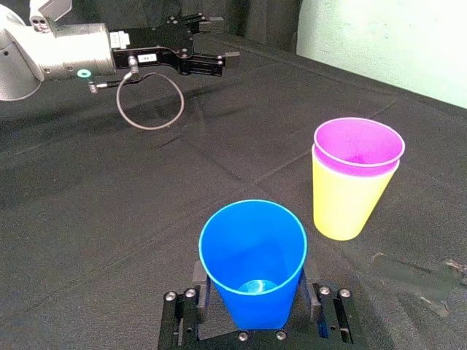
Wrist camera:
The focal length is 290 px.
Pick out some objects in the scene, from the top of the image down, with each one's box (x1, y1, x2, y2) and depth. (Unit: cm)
- purple plastic cup: [314, 117, 405, 176], 24.7 cm
- yellow plastic cup: [312, 145, 400, 241], 22.3 cm

